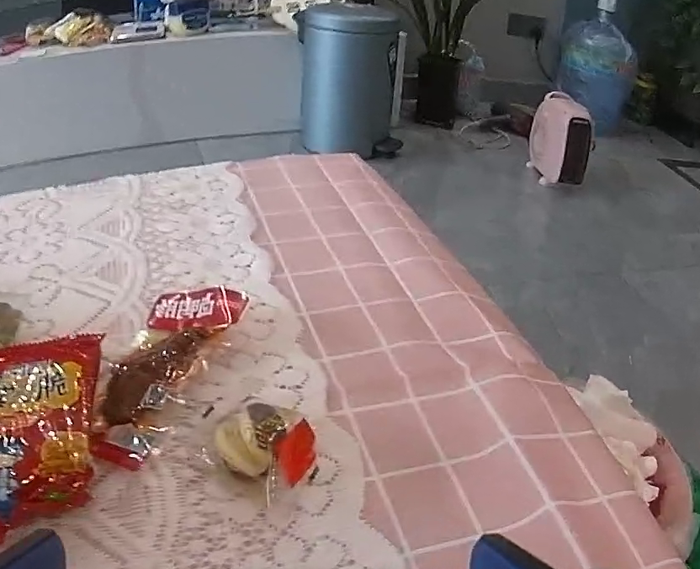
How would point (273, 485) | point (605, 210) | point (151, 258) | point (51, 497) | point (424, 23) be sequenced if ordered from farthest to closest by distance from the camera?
point (424, 23), point (605, 210), point (151, 258), point (273, 485), point (51, 497)

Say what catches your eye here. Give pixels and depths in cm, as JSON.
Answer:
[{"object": "large red snack bag", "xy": [23, 428], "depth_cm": 26.1}, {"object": "grey bin", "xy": [347, 74], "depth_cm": 152.6}, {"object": "pink checked tablecloth", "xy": [432, 369], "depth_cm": 36.3}, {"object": "red-topped dark snack", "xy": [171, 360], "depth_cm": 32.7}, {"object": "round wrapped pastry", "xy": [263, 444], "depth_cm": 26.9}]

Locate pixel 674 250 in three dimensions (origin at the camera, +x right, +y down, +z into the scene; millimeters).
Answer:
(824, -115, 1453)

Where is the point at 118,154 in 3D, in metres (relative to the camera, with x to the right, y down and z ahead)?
(-0.609, -0.366, 1.598)

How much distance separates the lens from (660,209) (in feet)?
5.439

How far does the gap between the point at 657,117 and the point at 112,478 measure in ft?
8.678

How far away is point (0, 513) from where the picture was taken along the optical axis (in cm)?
23.3

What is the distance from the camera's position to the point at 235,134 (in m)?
1.717

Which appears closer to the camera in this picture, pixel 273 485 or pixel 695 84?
pixel 273 485

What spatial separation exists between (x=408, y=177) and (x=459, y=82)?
0.552m

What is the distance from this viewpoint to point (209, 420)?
1.018ft

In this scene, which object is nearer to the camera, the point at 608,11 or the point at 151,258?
the point at 151,258

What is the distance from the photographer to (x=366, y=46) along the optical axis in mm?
1488

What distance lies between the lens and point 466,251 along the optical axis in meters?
1.307

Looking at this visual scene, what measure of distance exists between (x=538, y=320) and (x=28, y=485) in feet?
3.357

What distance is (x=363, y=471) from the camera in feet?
0.970

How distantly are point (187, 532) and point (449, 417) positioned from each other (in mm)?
151

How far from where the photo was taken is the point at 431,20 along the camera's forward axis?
1904 mm
